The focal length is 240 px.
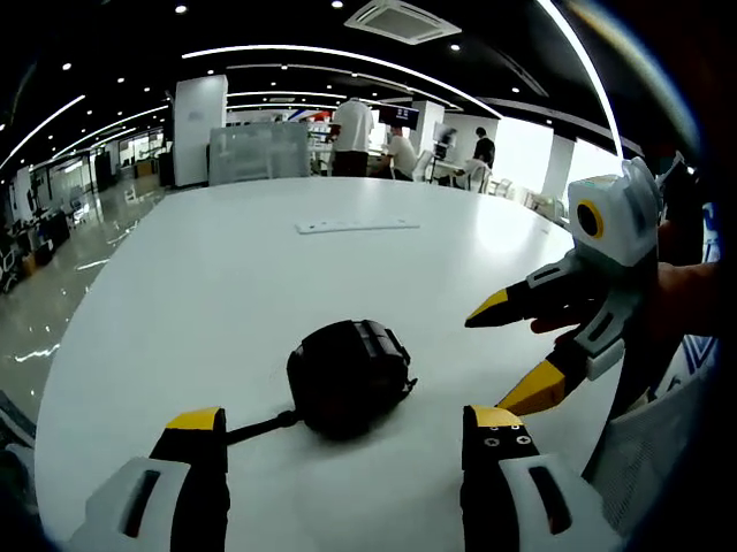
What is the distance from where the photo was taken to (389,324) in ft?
0.919

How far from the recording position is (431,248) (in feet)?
1.545

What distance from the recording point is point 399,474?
144 millimetres

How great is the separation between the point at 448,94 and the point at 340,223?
21.916 feet

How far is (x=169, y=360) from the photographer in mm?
193

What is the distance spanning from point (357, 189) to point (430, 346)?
0.723 m

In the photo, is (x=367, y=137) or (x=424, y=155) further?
(x=424, y=155)

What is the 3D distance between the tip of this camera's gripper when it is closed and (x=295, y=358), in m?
0.065

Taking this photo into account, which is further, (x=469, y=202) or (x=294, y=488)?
(x=469, y=202)

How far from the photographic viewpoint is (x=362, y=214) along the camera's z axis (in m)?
0.592

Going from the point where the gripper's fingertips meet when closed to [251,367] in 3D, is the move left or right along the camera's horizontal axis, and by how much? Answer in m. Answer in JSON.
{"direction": "left", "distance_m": 0.101}

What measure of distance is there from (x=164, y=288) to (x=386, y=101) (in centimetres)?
783.2

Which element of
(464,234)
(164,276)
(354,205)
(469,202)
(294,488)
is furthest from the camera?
(469,202)

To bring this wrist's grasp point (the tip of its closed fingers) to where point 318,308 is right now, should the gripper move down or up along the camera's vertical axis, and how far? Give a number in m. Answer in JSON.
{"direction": "up", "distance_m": 0.037}

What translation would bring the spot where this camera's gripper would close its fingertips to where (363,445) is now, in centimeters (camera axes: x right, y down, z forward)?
(0.3, 6.2, 4.8)

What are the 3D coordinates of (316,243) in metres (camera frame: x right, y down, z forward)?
(-0.069, -0.086, 0.429)

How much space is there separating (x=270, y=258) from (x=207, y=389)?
0.784 feet

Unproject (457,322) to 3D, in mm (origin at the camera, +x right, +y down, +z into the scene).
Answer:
(133, 41, 295)

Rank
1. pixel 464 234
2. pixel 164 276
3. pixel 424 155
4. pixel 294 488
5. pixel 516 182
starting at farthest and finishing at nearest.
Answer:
pixel 516 182 > pixel 424 155 > pixel 464 234 > pixel 164 276 > pixel 294 488

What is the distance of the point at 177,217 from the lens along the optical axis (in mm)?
503

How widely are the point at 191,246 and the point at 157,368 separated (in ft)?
0.918

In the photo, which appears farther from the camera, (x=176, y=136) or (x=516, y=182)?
(x=516, y=182)

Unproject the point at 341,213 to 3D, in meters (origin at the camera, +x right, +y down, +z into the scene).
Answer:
(-0.032, -0.191, 0.582)

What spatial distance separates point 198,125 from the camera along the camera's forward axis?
351.0 cm

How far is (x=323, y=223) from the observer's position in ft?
1.670

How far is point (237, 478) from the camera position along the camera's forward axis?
12.4 centimetres

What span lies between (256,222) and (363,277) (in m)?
0.294
